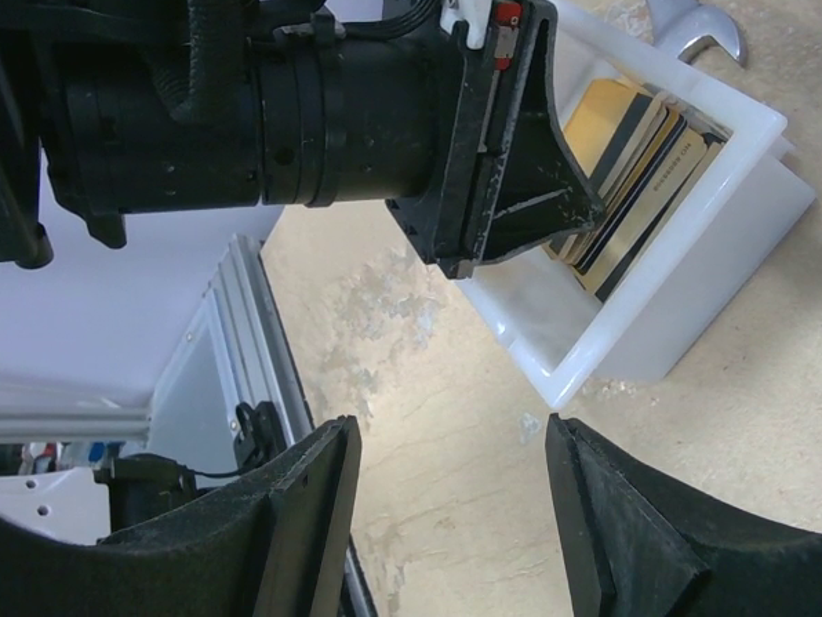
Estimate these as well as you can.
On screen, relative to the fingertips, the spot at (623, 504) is lower.
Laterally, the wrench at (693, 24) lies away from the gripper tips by 111 mm to the right.
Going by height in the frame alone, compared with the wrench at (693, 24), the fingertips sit lower.
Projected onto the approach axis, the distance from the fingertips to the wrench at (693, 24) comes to 200 mm.
